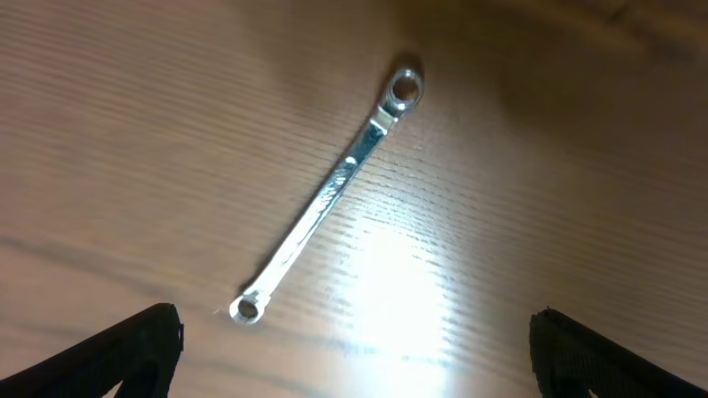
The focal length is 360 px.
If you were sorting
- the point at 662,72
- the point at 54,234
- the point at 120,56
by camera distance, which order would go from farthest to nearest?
the point at 54,234
the point at 120,56
the point at 662,72

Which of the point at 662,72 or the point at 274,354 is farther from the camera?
the point at 274,354

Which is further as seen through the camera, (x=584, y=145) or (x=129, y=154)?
(x=129, y=154)

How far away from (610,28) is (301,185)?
0.16 m

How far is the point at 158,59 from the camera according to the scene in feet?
0.60

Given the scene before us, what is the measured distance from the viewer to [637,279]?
18.4cm

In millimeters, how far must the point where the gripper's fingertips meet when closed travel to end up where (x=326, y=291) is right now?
118

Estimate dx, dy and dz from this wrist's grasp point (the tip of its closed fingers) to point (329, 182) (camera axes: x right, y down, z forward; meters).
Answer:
(-0.013, -0.042, 0.091)

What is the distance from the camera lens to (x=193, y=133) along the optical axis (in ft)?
0.63

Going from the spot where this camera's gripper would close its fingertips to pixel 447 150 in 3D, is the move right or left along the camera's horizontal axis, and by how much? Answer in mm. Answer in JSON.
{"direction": "right", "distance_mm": 46}

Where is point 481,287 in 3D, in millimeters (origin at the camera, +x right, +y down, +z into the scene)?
(69, 49, 197)

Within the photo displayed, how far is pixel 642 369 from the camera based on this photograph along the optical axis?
63 millimetres

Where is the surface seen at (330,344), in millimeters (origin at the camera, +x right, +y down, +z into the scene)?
(-16, 89, 221)

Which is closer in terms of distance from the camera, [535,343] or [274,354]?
[535,343]

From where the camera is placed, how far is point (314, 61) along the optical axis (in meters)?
0.17

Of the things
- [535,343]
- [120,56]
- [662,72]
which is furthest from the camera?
[120,56]

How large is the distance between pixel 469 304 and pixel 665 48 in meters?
0.15

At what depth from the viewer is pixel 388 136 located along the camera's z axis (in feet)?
0.59

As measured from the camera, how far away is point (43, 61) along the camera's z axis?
0.633ft

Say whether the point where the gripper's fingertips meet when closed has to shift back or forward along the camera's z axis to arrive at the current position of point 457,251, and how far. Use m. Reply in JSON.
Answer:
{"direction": "forward", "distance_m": 0.097}

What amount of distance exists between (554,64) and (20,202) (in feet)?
1.02

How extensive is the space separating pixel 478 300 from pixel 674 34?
0.15 meters

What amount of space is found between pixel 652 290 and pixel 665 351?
39 mm

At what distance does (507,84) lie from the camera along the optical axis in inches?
6.53

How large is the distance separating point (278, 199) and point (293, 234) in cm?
2.1

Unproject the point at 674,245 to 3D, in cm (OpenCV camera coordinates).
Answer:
(15.8, 2.3, 17.7)

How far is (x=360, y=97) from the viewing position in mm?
176
